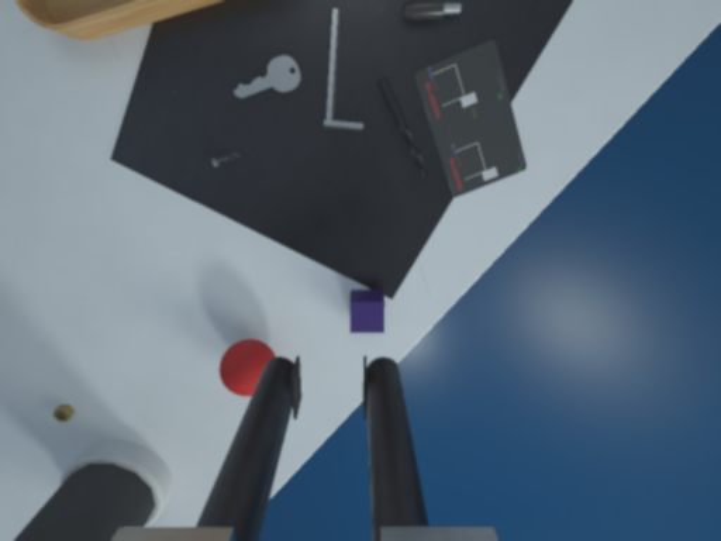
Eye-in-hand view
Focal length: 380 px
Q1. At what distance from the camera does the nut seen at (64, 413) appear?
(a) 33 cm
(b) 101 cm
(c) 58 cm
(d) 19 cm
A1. (a)

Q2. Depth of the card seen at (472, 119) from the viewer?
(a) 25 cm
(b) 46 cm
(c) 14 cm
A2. (a)

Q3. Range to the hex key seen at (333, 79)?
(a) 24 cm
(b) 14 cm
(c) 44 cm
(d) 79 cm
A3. (a)

